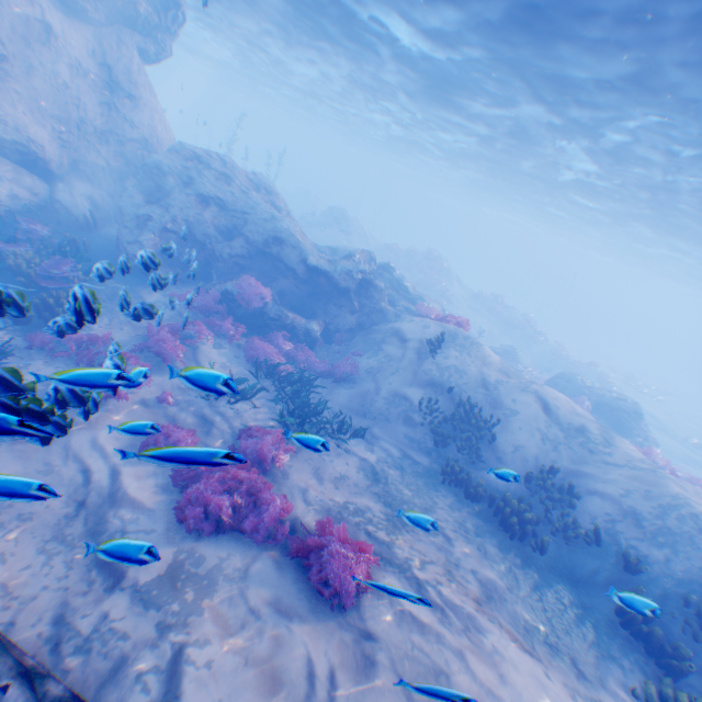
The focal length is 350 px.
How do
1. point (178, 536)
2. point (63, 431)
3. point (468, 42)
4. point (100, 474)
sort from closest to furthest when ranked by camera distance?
point (63, 431) < point (178, 536) < point (100, 474) < point (468, 42)

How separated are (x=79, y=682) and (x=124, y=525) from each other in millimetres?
2321

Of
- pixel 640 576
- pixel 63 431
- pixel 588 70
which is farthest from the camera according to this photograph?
pixel 588 70

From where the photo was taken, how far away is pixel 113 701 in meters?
3.98

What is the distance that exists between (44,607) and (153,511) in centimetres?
190

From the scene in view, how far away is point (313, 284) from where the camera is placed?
15.2 metres

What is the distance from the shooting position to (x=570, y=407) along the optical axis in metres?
12.0

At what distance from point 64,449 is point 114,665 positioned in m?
4.43

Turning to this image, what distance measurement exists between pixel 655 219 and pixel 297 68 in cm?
2806

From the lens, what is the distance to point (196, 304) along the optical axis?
512 inches

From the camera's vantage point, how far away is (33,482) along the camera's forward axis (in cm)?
310

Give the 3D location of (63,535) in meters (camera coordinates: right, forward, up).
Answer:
(-4.68, 5.70, -3.00)

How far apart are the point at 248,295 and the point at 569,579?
12299 mm

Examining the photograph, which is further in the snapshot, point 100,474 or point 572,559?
point 572,559

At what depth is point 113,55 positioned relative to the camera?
50.0 feet

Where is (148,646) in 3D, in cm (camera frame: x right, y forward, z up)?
(-261, 452, -381)

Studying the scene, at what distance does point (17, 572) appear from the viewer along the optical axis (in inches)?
199

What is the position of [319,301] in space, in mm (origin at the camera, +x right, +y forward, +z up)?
(-1365, 15328, 2179)

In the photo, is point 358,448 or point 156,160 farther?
point 156,160

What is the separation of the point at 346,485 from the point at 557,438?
6990 mm

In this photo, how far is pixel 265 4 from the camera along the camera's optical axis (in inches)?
693

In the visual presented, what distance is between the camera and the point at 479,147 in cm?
2589
